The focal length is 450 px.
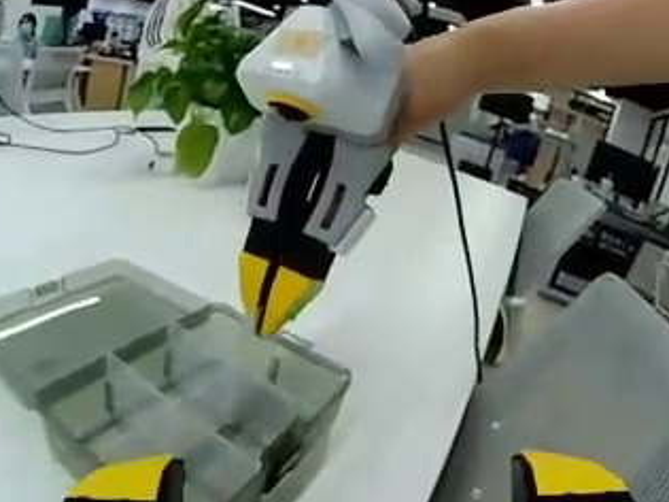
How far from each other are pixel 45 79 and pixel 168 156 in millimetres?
2318

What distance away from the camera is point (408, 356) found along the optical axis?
0.409 meters

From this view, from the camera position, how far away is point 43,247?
40.6 centimetres

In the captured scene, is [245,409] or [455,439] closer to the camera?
[245,409]

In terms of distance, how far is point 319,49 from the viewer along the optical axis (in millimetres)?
187

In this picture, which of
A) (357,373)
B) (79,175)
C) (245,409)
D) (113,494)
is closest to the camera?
(113,494)

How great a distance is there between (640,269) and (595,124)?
367.8 cm

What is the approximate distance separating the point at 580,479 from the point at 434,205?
39.45 inches

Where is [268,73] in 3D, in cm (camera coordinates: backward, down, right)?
(-19.3, -8.1, -3.0)

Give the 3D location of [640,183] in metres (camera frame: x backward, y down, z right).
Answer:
(-2.748, -0.516, 2.272)

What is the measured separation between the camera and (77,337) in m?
0.268

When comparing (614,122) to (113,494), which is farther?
(614,122)

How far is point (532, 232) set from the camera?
1341mm

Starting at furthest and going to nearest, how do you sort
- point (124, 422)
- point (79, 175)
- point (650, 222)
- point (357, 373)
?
point (650, 222)
point (79, 175)
point (357, 373)
point (124, 422)

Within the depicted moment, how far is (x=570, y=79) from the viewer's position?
24.0 centimetres

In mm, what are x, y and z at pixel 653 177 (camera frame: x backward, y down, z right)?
(-2696, -567, 2370)

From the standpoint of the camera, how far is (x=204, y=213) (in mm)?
615

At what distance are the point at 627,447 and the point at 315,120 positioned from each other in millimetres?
233

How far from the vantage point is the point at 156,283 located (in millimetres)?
349

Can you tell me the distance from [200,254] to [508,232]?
0.778 meters

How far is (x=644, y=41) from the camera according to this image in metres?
0.207

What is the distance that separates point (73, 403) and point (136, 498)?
6.97 inches

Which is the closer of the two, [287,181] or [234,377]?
[287,181]
